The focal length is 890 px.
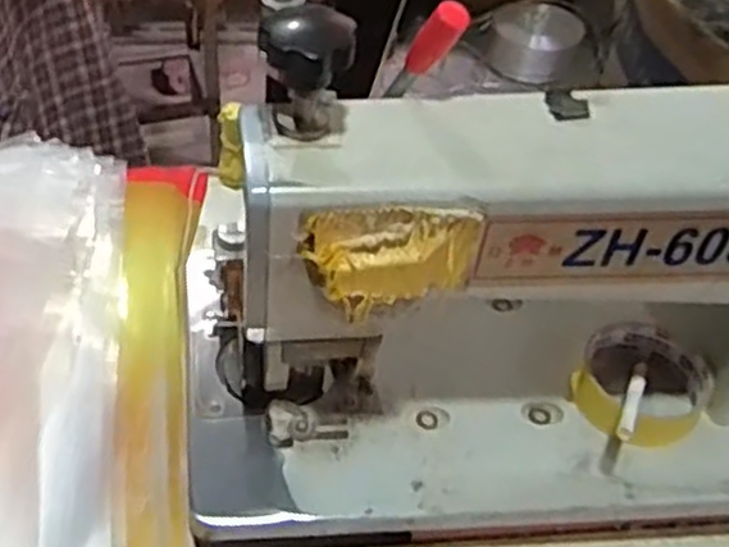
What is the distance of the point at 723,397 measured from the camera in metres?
0.60

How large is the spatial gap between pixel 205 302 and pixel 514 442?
0.788ft

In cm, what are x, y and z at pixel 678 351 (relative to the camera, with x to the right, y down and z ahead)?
(20.9, 5.4, 63.4)

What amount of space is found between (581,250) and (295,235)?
0.501 feet

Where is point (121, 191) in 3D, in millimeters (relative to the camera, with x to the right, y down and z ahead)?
(-211, -70, 745)

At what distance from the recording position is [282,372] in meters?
0.55

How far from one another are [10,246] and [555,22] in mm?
2103

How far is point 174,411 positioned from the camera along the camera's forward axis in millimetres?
582

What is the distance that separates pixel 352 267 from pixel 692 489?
0.28m

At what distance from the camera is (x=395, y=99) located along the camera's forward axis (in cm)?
49.6

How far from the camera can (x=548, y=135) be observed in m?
0.48

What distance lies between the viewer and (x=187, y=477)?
54.9 centimetres

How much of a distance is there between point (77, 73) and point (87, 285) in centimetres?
57.6

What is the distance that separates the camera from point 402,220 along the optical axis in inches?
17.71

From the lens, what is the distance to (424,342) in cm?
63.5

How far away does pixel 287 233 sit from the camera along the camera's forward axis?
44.9 centimetres

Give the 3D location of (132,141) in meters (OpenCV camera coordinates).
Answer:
(-0.336, -0.189, 1.247)

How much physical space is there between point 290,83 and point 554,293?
7.44 inches
